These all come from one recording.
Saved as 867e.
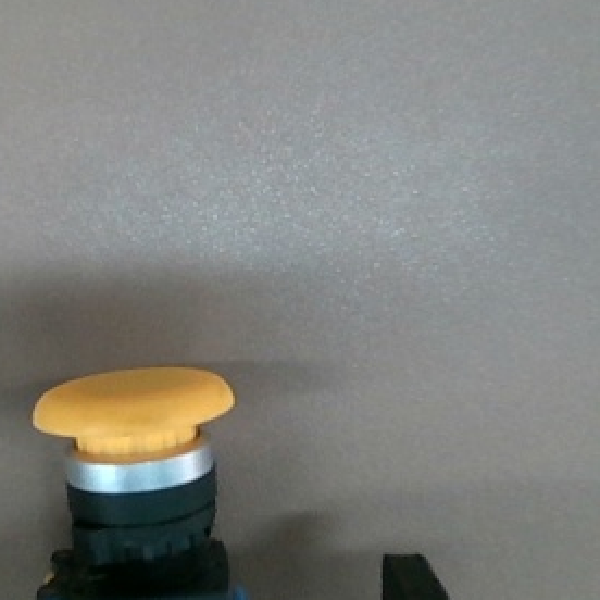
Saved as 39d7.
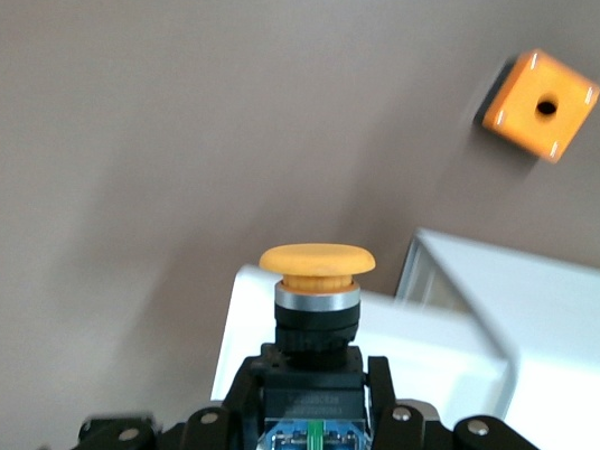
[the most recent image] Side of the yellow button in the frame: right.
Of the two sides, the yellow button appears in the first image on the left.
